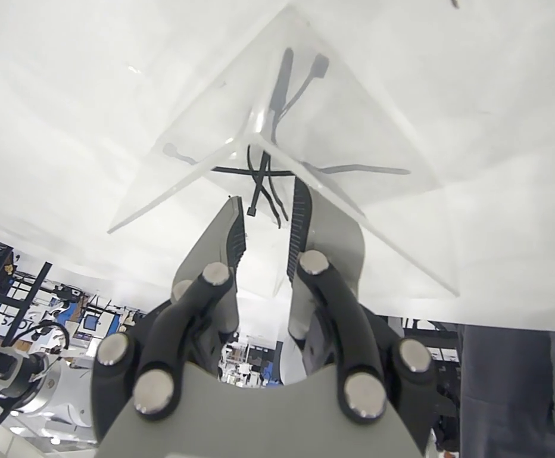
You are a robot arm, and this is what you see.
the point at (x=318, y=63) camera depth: 0.070 meters.
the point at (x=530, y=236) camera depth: 0.127 meters.
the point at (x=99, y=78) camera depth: 0.085 meters.
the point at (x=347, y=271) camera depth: 0.095 meters.
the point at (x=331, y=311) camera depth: 0.078 meters.
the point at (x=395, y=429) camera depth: 0.060 meters.
